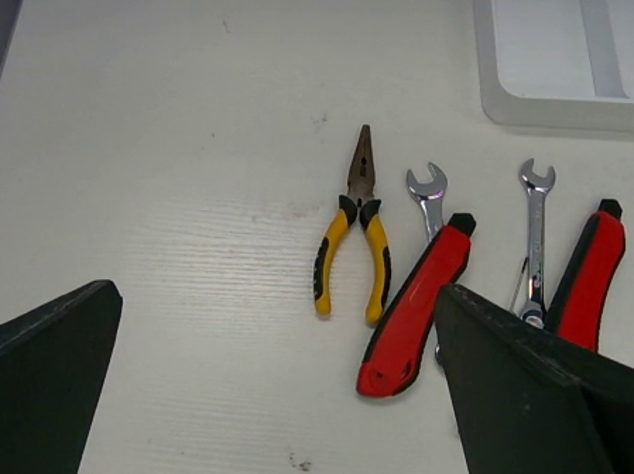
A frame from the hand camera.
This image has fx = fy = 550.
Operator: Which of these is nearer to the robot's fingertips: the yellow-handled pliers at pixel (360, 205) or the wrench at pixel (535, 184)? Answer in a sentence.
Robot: It's the yellow-handled pliers.
